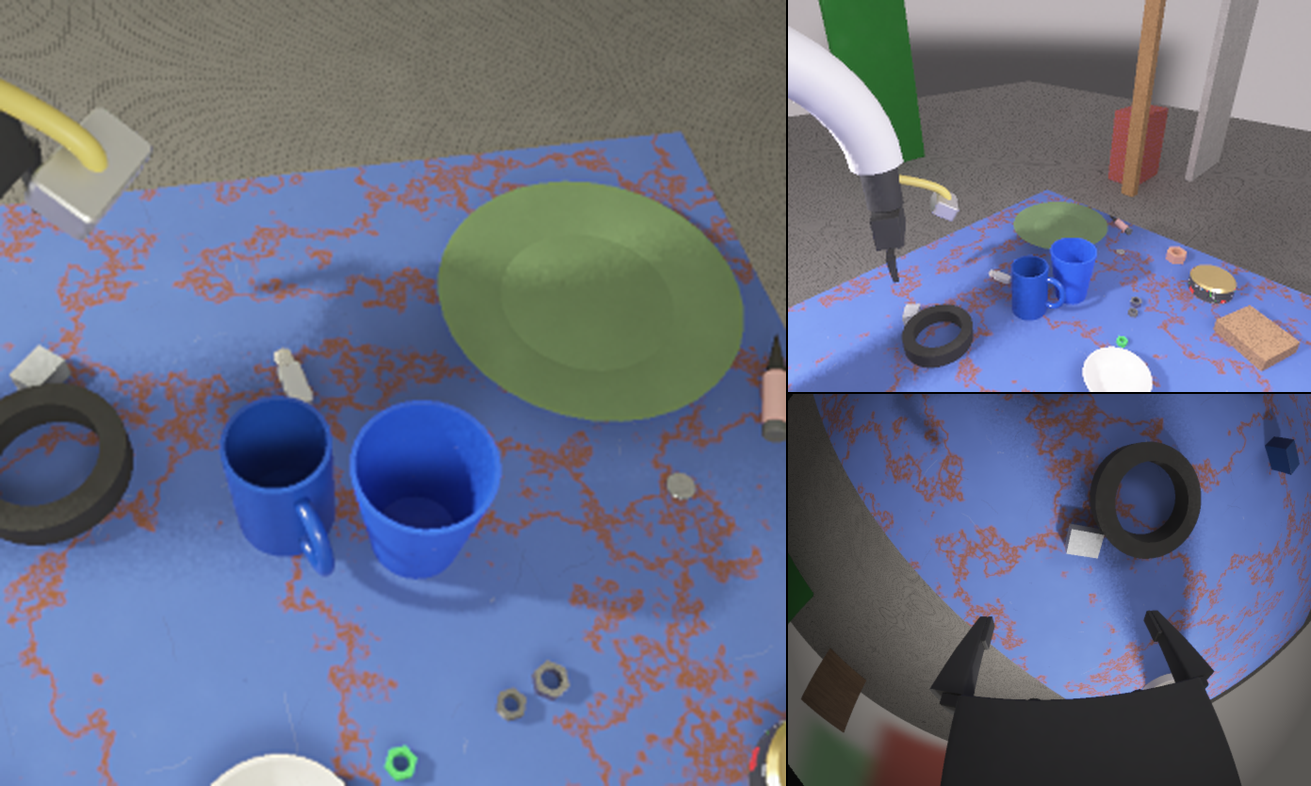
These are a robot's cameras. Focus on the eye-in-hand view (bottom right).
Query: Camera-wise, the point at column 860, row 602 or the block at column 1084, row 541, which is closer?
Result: block at column 1084, row 541
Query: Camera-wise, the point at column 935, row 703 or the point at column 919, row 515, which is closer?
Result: point at column 919, row 515
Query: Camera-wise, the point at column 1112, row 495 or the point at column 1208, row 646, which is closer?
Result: point at column 1112, row 495
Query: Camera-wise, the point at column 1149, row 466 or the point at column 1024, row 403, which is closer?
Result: point at column 1024, row 403
